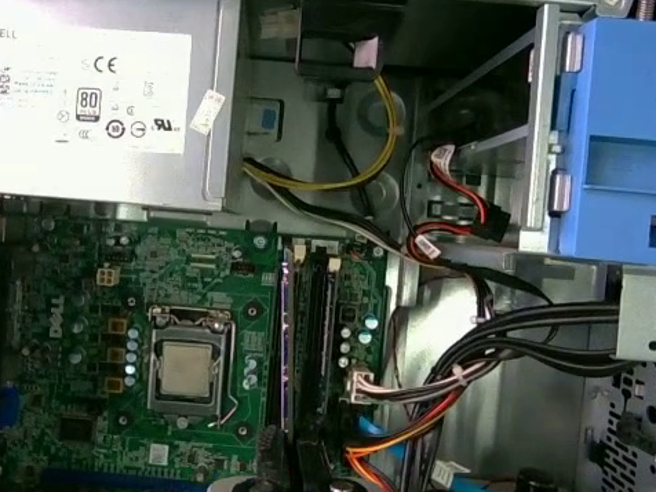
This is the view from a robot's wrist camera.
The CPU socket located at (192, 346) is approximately 4.6 cm in width.
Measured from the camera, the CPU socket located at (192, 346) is 33.3 cm away.
